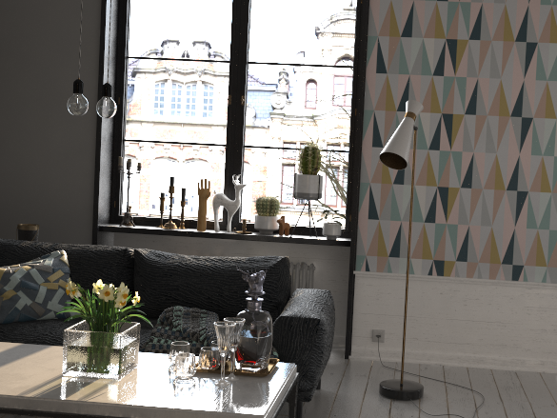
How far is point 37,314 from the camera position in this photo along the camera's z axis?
4570 mm

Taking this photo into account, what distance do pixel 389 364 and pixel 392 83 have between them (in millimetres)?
1871

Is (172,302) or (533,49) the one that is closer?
(172,302)

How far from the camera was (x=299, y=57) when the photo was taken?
36.6 m

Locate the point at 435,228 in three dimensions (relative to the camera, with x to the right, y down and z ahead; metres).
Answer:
(1.05, 0.13, 5.58)

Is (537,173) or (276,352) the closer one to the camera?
(276,352)

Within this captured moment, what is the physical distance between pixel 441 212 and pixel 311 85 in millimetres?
31516

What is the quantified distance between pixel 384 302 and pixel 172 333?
72.3 inches

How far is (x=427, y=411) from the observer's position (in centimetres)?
457

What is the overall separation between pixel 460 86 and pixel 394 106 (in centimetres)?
45

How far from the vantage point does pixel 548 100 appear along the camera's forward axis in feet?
17.7

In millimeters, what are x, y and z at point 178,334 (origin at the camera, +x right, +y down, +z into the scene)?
(-497, 630, 4301)

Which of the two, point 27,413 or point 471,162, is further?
point 471,162

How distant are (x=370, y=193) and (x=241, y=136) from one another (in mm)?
1021

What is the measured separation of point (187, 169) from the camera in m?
37.7

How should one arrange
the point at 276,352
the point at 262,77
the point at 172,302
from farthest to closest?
the point at 262,77, the point at 172,302, the point at 276,352

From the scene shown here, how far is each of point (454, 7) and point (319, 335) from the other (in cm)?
256

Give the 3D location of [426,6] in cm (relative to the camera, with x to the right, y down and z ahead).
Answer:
(98, -134, 550)

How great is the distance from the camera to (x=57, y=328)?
445cm

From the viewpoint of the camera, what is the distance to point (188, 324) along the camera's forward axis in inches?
171

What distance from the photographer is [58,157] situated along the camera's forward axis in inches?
236

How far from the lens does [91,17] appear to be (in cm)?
588

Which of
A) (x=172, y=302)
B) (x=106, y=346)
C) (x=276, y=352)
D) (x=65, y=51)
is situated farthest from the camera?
(x=65, y=51)
